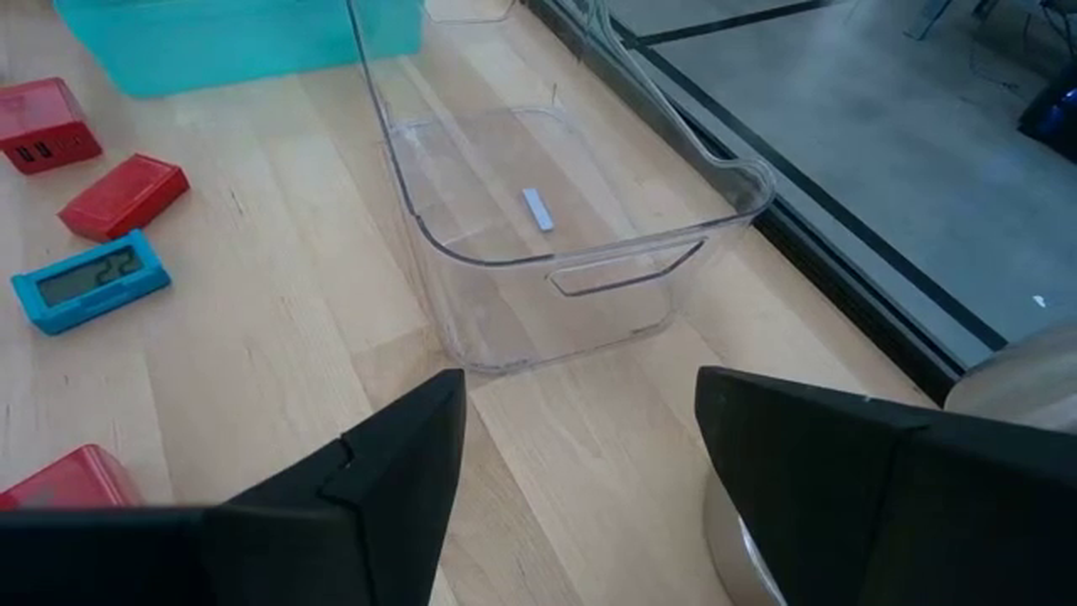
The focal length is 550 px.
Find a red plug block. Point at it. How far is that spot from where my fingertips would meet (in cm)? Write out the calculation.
Where the fingertips would meet: at (589, 392), depth ≈ 10.9 cm
Red plug block: at (46, 137), depth ≈ 34.1 cm
Forward = object depth - fingertip depth = 34.1 - 10.9 = 23.2 cm
Right of the fingertips ≈ -31.8 cm
Down from the fingertips ≈ -12.0 cm
Straight-line distance = √(forward² + right² + down²) = √(23.2² + (-31.8)² + (-12.0)²) = 41.2 cm
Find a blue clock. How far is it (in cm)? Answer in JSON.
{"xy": [88, 285], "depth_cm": 29.2}
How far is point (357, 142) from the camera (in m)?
0.40
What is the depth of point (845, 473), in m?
0.06
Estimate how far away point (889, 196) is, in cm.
180.7
